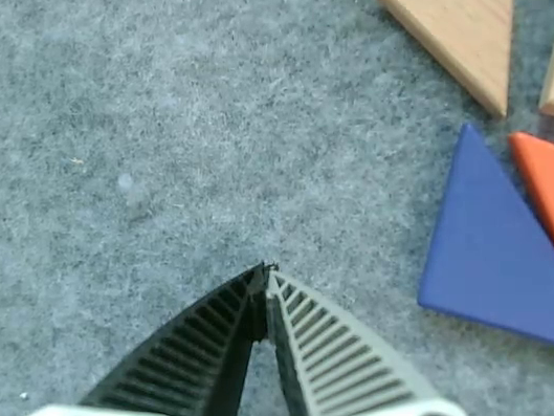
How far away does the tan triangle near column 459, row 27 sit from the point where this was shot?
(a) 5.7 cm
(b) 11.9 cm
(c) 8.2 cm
(b) 11.9 cm
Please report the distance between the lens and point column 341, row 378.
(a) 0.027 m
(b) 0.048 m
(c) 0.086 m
(c) 0.086 m
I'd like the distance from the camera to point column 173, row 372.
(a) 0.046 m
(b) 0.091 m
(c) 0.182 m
(b) 0.091 m
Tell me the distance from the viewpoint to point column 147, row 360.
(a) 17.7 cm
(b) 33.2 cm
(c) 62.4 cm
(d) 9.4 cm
(d) 9.4 cm
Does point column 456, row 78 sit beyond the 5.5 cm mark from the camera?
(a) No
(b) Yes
(b) Yes
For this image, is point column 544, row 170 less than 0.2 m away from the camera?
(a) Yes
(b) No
(a) Yes
